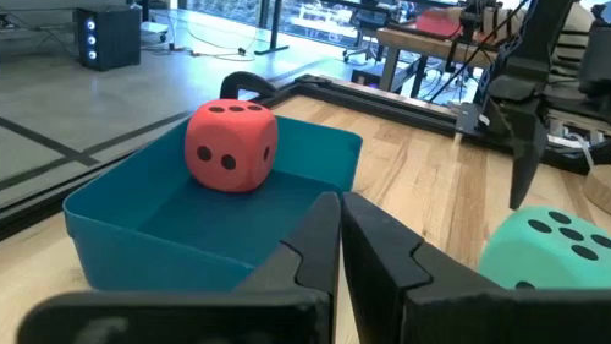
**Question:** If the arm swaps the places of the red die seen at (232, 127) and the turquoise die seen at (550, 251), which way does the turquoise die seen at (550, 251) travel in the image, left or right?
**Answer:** left

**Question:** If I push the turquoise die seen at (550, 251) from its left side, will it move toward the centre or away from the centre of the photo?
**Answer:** away from the centre

